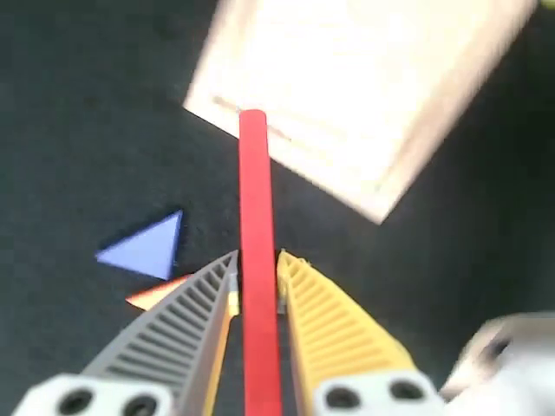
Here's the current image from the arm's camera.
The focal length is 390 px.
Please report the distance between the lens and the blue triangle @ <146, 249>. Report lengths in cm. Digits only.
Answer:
24.8
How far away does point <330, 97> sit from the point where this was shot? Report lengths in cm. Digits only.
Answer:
20.3
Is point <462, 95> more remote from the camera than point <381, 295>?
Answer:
No.
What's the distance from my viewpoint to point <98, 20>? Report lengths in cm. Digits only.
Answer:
20.2
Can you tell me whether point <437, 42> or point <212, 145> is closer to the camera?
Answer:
point <437, 42>
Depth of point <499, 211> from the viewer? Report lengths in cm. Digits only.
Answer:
21.8
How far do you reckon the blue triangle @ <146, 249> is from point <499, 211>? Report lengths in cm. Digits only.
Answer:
20.7
